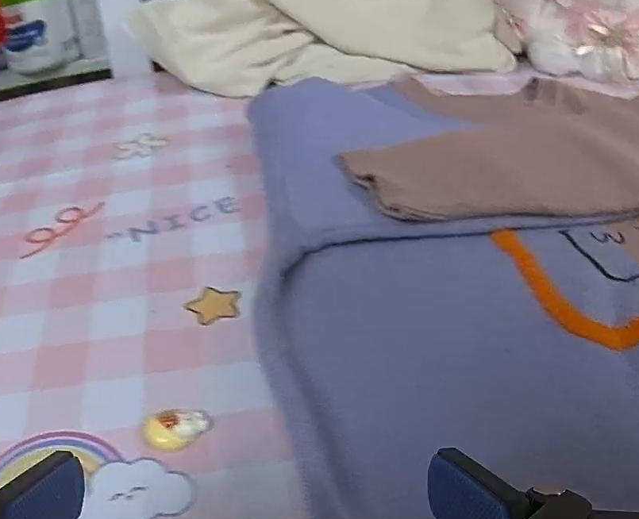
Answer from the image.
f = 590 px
Input: Is point 383,220 further back in the scene than point 124,384?
Output: yes
Input: Compute the norm of the vector from point 624,48 to point 464,510. Tell me briefly.
Output: approx 54.3 cm
Input: what is distance between point 8,433 and point 138,219
Tell me briefly.
Output: Just about 15.4 cm.
Input: Can you tell how far point 8,433 is from the camera? Answer in a sentence.
Output: I'd say 21.1 cm.
Input: How much is the distance from point 124,384 to point 621,119? Answer in a sentence.
Output: It's about 41.0 cm.
Input: Is point 464,510 at a shallower depth than point 624,48?
Output: yes
Input: What's the distance to point 138,219 from the camera position? Tell me briefly.
Output: Estimated at 33.1 cm.
Input: Give me the range from the camera to point 621,119. Answer in a sentence.
Output: It's roughly 42.2 cm from the lens.
